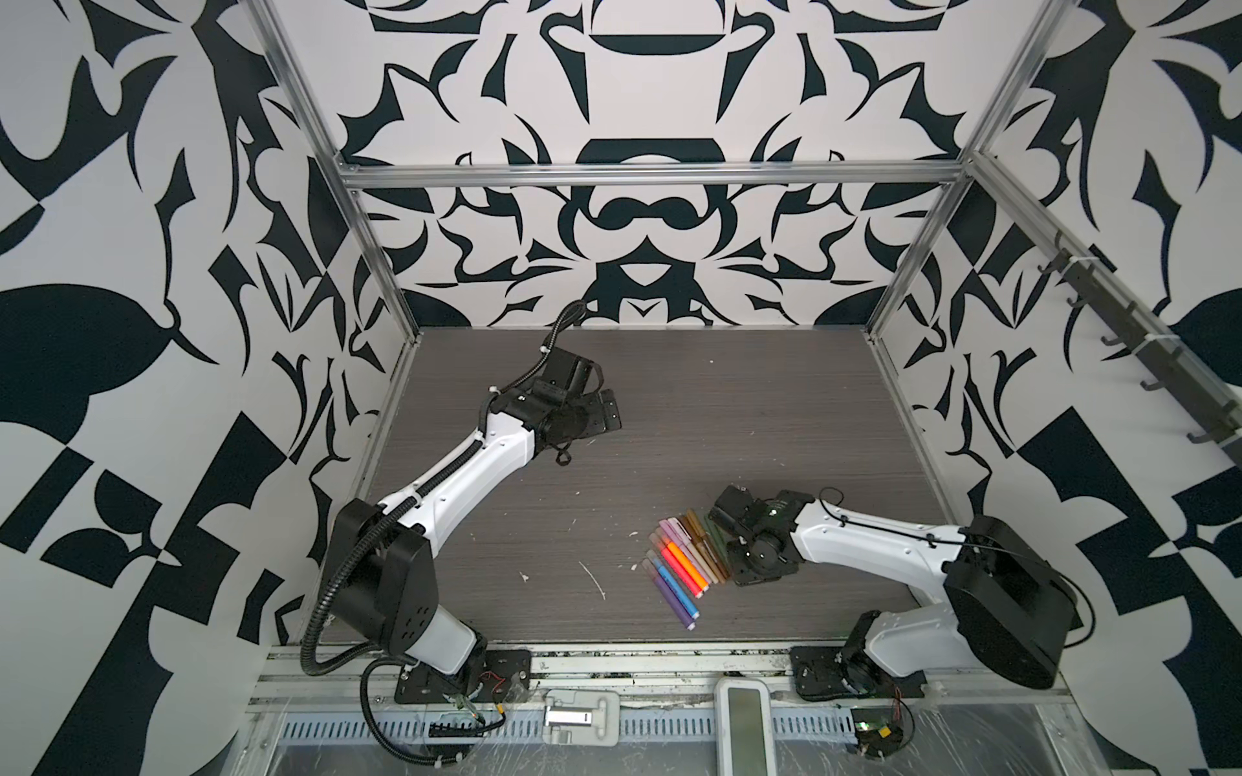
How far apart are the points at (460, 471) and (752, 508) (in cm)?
40.8
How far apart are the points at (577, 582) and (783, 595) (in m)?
0.35
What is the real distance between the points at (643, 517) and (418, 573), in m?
0.53
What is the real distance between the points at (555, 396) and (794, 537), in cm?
34.8
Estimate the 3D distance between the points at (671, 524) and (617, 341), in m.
0.53
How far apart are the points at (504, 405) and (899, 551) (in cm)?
46.1
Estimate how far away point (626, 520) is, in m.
0.92
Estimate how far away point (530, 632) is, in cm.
80.3
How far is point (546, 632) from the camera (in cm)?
79.9
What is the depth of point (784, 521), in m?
0.61
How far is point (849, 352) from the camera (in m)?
1.23
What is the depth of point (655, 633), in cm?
79.9
